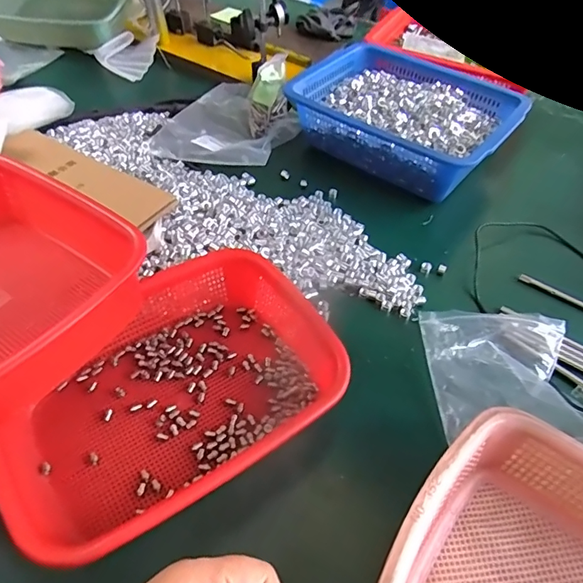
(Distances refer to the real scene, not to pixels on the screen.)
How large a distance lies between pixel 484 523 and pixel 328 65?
670 millimetres

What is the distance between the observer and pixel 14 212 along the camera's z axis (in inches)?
20.49

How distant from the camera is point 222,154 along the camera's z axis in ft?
2.26

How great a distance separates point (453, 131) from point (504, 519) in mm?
511

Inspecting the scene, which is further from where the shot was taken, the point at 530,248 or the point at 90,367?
the point at 530,248

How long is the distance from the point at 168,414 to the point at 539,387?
14.34 inches

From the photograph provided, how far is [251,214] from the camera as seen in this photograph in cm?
63.1

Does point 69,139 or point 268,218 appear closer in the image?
point 268,218

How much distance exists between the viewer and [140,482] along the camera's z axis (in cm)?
40.8

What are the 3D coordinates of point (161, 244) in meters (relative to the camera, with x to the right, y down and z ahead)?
(-0.156, -0.057, 0.571)

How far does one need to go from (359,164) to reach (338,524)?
51.1cm

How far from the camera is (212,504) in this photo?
1.364 ft

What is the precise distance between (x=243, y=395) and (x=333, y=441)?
97mm

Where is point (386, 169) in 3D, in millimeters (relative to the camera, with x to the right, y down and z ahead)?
(138, -177, 691)

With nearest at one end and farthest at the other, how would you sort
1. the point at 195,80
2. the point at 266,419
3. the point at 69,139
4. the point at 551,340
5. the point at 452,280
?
the point at 266,419, the point at 551,340, the point at 452,280, the point at 69,139, the point at 195,80

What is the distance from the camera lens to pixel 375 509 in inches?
16.03

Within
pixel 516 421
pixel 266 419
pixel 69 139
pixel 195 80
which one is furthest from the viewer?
pixel 195 80

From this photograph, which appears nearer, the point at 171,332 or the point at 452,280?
the point at 171,332

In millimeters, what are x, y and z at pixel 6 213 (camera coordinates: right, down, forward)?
(-314, -86, 523)

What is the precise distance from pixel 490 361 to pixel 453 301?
106 mm

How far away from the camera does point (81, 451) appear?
423mm

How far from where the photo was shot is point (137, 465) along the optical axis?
0.42 metres

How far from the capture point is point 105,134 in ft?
2.44
